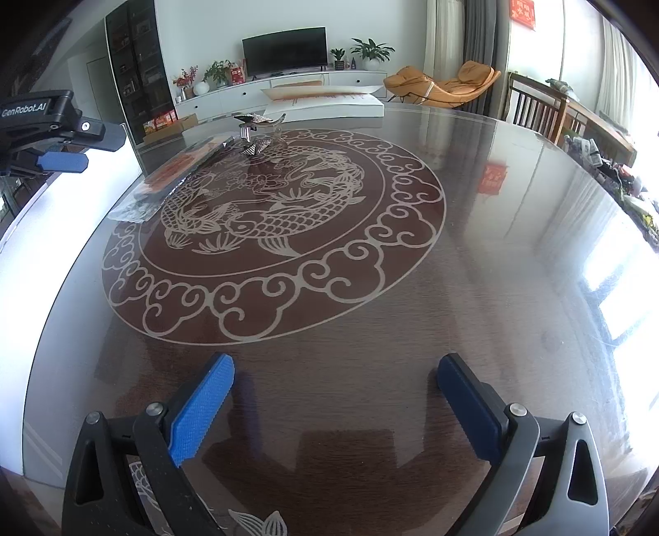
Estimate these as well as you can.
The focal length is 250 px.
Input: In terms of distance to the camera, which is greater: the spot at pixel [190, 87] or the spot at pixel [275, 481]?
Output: spot at pixel [190, 87]
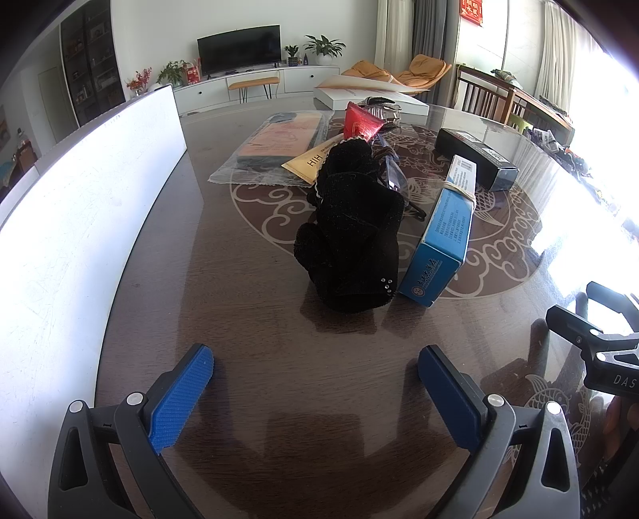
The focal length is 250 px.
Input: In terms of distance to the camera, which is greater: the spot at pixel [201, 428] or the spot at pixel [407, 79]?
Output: spot at pixel [407, 79]
